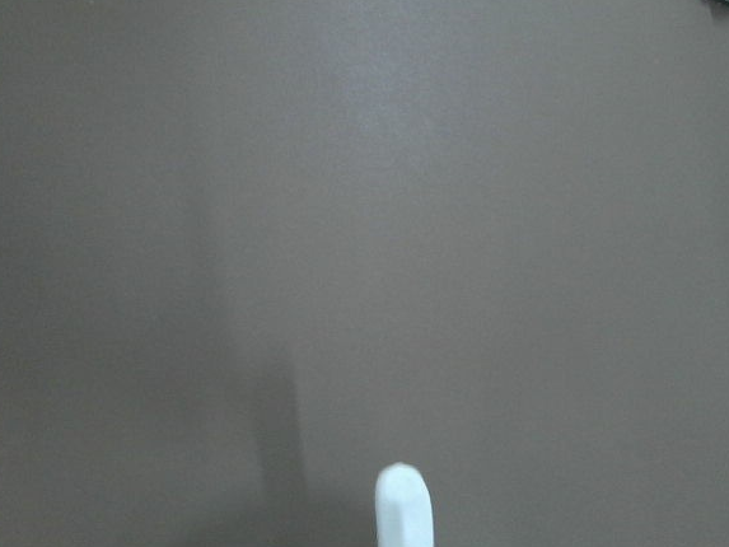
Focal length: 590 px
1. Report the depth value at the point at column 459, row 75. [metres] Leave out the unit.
0.289
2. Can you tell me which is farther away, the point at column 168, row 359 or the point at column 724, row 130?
point at column 724, row 130
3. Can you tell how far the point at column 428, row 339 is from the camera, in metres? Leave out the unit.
0.263
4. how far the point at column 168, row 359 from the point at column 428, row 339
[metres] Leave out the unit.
0.110
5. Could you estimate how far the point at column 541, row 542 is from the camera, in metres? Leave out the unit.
0.259
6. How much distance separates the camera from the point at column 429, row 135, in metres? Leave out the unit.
0.279
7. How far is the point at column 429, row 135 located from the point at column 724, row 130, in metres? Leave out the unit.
0.175
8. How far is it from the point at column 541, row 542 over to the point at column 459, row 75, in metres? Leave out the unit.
0.220
